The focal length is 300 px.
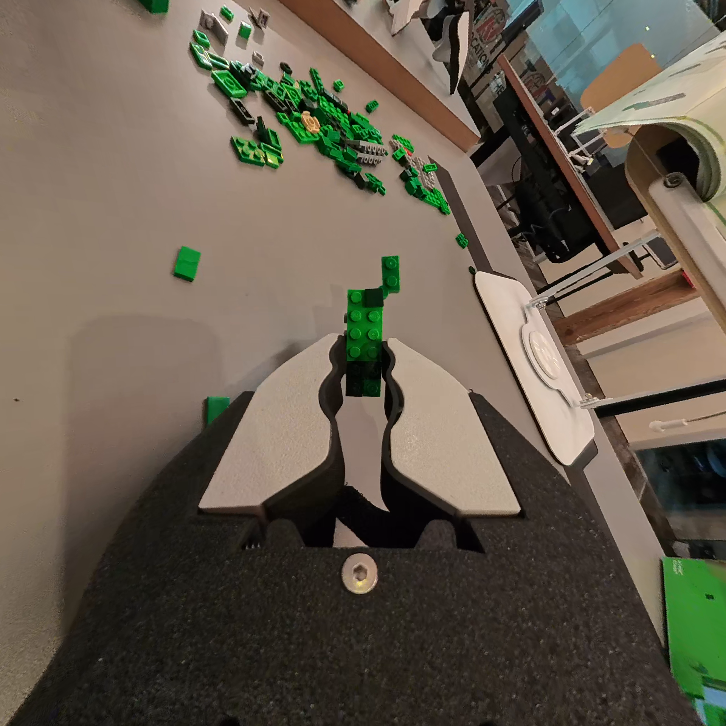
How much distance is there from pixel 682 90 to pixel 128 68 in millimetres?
392

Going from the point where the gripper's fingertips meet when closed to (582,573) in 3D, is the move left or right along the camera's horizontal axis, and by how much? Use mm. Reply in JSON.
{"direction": "right", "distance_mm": 38}

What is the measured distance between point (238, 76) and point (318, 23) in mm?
213

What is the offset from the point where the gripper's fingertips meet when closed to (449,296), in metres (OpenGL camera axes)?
(0.082, 0.054, -0.148)

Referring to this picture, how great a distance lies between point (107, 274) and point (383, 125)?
0.358m

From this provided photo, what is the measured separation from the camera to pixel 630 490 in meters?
0.405

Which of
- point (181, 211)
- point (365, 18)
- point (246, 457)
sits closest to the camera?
point (246, 457)

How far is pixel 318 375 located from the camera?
101mm

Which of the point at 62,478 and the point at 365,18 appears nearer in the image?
the point at 62,478

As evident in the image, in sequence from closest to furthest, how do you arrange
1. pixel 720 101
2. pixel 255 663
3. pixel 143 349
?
pixel 255 663 < pixel 143 349 < pixel 720 101

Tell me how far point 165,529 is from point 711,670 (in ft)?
1.471

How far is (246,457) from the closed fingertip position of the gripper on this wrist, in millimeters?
82

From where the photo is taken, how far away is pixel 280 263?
0.174 metres

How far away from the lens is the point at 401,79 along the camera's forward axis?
1.323 ft

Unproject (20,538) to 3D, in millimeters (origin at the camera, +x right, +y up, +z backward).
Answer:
(-90, -46, -80)

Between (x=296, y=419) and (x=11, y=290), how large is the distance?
0.103 metres

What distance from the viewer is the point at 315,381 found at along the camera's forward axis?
0.320 feet

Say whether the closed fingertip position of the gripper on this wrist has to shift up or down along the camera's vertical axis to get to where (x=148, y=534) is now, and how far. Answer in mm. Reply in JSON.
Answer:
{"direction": "down", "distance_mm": 42}

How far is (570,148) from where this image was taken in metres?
1.555

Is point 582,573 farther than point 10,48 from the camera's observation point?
No

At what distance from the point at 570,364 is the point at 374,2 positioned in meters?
0.585

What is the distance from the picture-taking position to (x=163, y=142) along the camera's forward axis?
15.6 centimetres

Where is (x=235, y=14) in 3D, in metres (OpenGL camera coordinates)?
(-0.102, 0.278, -0.244)

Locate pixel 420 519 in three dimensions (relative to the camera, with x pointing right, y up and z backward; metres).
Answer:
(0.013, -0.036, -0.070)

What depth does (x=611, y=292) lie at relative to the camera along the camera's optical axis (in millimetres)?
3018

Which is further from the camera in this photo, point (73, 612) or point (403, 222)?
point (403, 222)

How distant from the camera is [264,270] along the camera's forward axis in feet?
0.542
